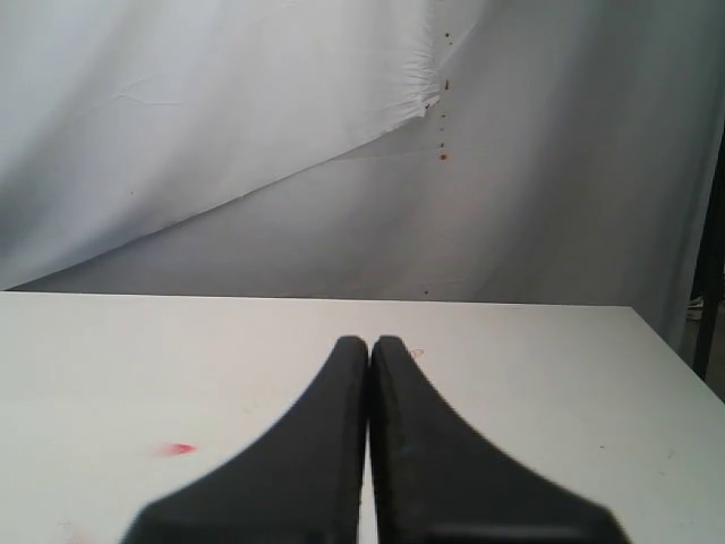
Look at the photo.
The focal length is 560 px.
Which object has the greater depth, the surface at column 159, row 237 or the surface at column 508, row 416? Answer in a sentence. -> Between the surface at column 508, row 416 and the surface at column 159, row 237, the one that lies farther from the camera is the surface at column 159, row 237.
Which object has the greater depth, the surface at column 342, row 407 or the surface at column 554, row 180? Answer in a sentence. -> Between the surface at column 554, row 180 and the surface at column 342, row 407, the one that lies farther from the camera is the surface at column 554, row 180.
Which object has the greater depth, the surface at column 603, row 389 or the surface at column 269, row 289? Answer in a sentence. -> Between the surface at column 269, row 289 and the surface at column 603, row 389, the one that lies farther from the camera is the surface at column 269, row 289.
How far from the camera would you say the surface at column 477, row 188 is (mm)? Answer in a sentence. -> The surface at column 477, row 188 lies at roughly 964 millimeters from the camera.
